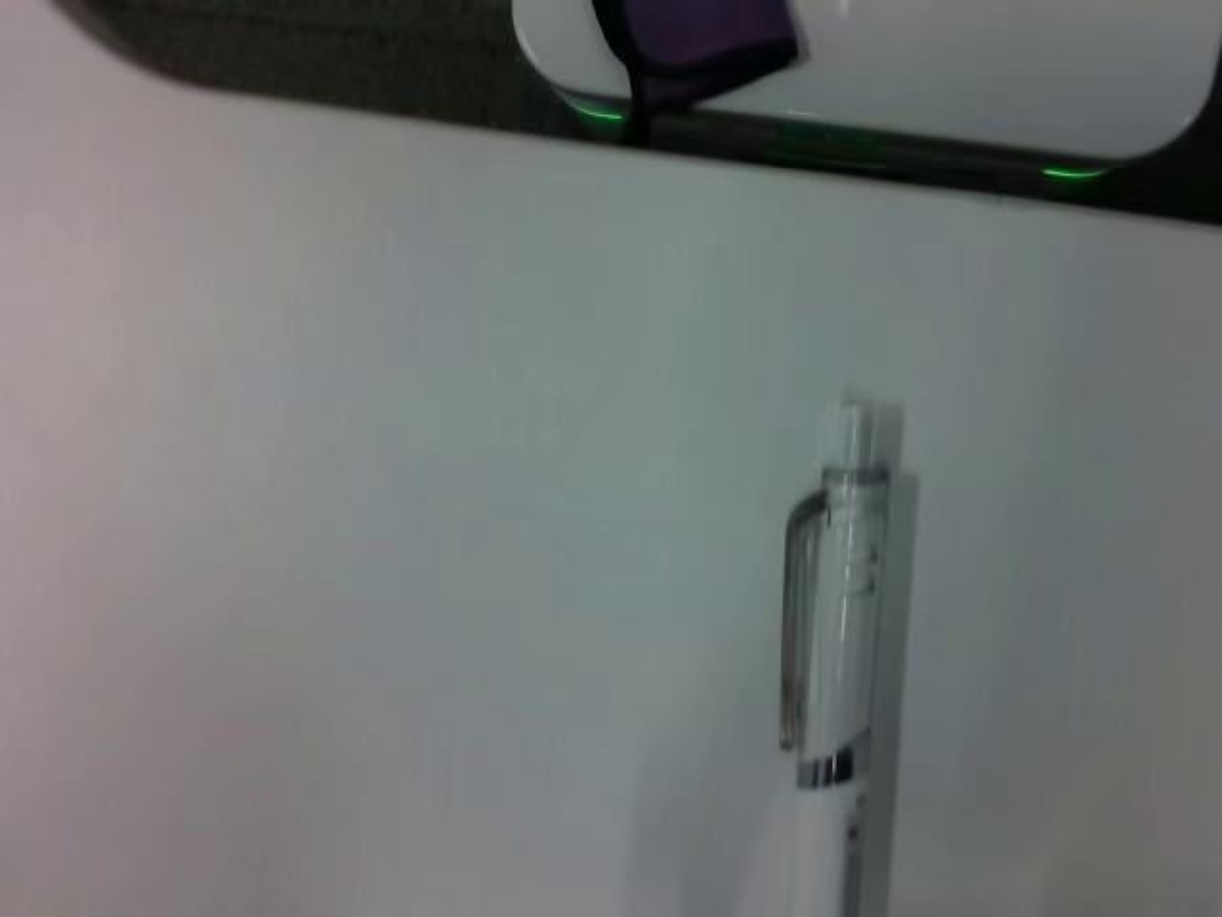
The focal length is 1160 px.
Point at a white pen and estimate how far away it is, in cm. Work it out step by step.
Pixel: (837, 526)
Opposite edges: (783, 656), (873, 662)
Size in the image = sqrt((873 - 783)^2 + (662 - 656)^2) = 90 px
Real size: about 1.5 cm
Depth = focal length * real size / size in the image = 1160 * 1.5 / 90 = 19.3 cm
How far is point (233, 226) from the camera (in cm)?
21.1
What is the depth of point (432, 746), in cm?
21.6
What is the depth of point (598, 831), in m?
0.21
